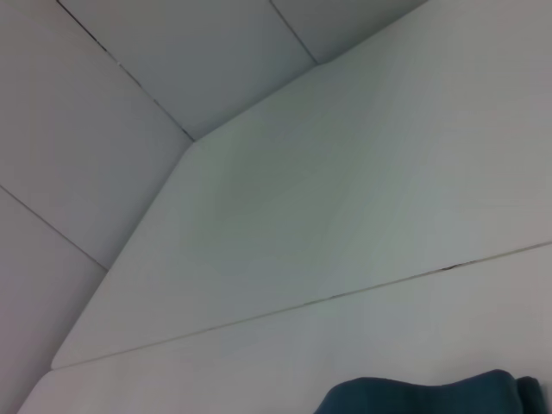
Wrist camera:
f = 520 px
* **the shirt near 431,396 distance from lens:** 28.6 centimeters
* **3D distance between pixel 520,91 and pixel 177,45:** 70.9 centimeters
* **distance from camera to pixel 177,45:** 102.6 centimeters
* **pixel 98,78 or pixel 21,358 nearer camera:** pixel 21,358
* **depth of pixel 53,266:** 93.3 centimeters
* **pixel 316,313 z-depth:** 47.2 centimeters
